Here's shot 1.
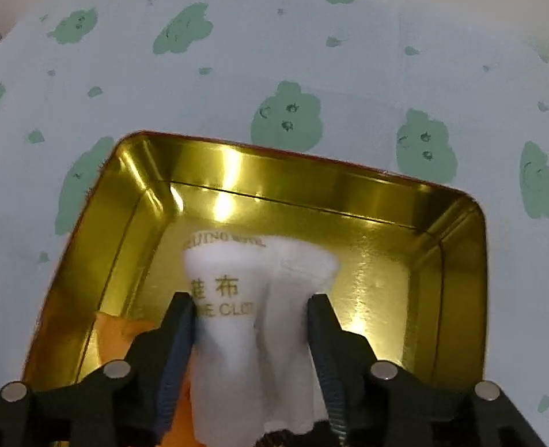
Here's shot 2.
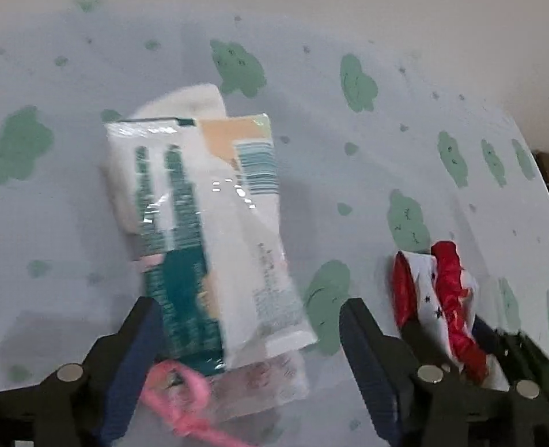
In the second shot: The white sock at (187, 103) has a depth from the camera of 0.186 meters.
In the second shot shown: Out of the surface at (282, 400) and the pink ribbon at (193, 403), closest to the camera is the pink ribbon at (193, 403).
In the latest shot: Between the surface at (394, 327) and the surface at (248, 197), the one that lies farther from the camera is the surface at (394, 327).
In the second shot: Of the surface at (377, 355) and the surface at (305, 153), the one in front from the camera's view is the surface at (377, 355).
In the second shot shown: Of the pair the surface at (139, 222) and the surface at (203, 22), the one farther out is the surface at (203, 22).
